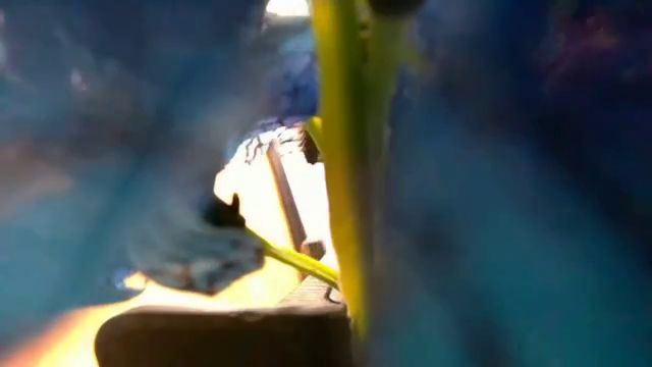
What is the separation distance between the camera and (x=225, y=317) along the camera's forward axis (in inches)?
1.40

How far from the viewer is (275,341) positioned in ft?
0.117

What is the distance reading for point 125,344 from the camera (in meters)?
0.036

